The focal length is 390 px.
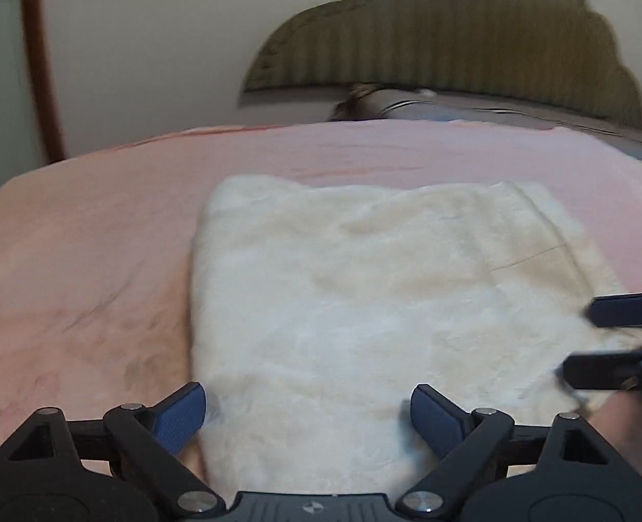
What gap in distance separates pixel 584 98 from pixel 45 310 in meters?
2.04

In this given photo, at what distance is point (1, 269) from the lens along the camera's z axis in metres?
0.26

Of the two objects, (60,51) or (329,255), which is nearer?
(329,255)

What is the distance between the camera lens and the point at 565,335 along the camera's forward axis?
179 mm

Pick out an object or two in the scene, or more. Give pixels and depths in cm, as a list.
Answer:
- pink bedspread (48,273): 25.7 cm
- padded headboard (444,43): 123.6 cm
- cream pants (366,294): 19.6 cm

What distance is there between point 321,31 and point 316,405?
1.33 m

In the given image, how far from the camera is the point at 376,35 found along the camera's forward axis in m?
1.20

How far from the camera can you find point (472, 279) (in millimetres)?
208

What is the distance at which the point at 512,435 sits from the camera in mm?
83

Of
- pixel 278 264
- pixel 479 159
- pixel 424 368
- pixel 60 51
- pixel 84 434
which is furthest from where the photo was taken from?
pixel 60 51

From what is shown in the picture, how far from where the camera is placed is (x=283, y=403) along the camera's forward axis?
0.14 meters

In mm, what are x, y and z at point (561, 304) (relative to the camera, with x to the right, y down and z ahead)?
(143, 22, 196)

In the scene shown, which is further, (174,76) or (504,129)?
(174,76)

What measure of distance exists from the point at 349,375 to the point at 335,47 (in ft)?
4.31

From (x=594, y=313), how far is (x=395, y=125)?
0.52 meters

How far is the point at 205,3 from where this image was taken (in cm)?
106.1

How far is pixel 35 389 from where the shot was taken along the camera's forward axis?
166mm

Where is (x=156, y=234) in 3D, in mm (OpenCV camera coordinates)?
(-140, -25, 309)
